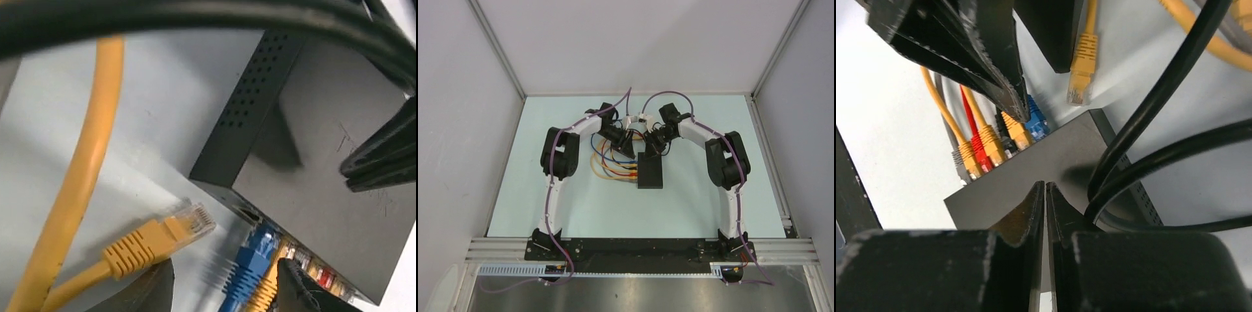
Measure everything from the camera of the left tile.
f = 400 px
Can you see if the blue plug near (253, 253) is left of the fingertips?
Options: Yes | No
No
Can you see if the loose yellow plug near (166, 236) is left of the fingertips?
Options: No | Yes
Yes
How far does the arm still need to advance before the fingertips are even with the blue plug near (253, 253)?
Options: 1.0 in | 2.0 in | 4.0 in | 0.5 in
0.5 in
